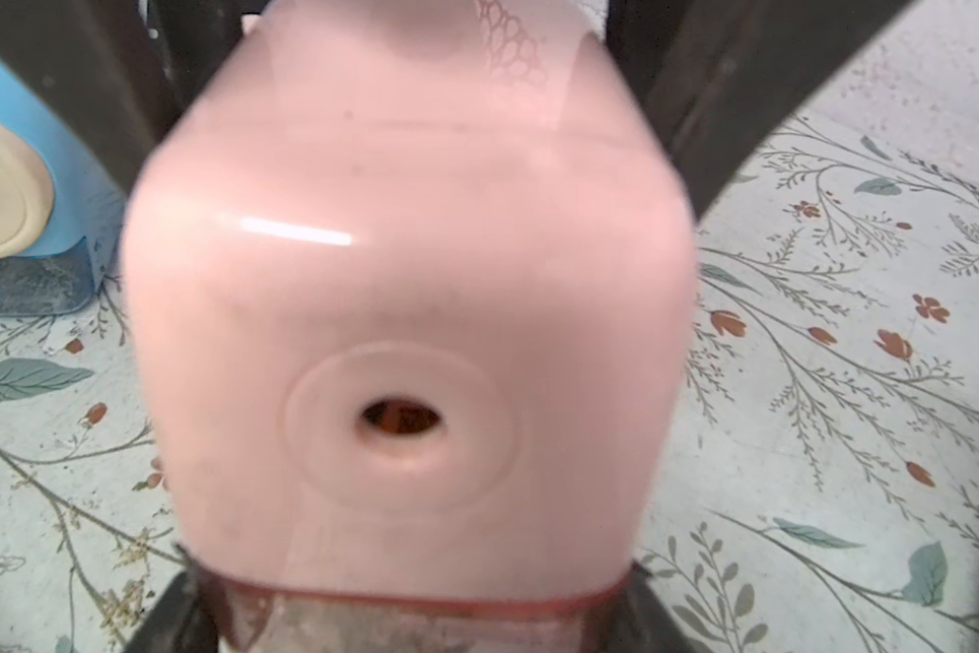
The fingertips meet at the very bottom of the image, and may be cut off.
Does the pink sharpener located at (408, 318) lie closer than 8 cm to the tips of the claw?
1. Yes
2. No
1
